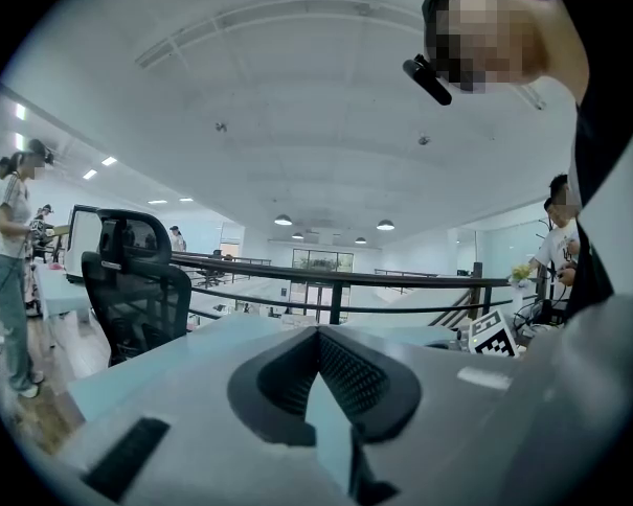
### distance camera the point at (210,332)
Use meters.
~0.51 metres

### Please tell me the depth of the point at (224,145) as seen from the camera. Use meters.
~3.00 metres

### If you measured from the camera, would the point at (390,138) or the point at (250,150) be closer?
The point at (390,138)

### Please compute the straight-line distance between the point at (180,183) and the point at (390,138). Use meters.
~4.33 metres

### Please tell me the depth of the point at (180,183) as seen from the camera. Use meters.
~2.41 metres

